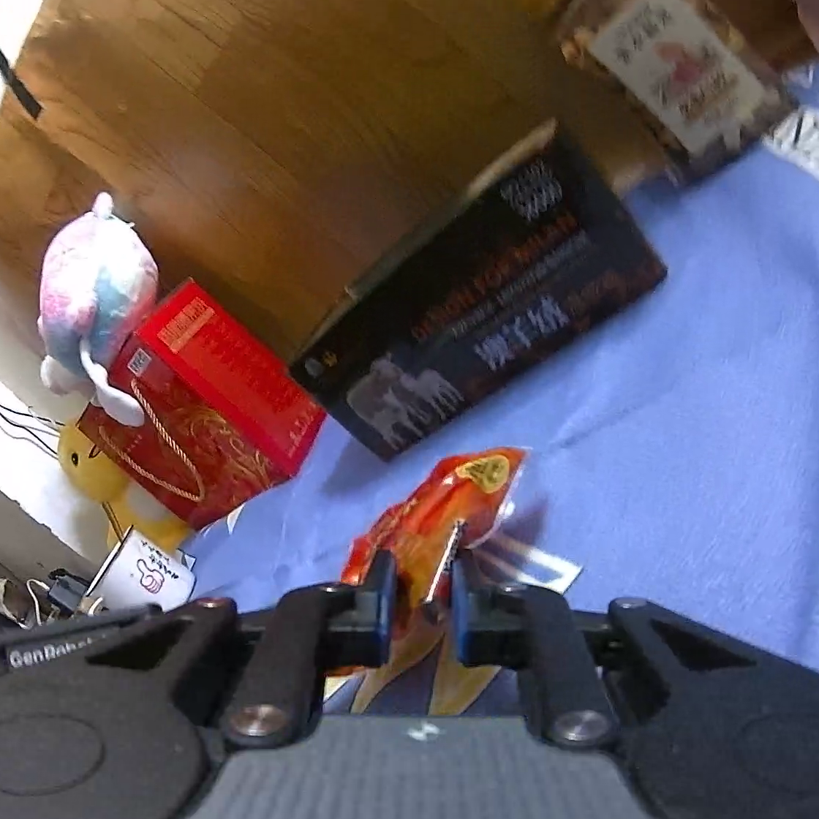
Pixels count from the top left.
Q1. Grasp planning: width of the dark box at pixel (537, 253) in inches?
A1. 3.4 inches

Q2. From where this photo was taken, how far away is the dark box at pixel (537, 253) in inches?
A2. 9.1 inches

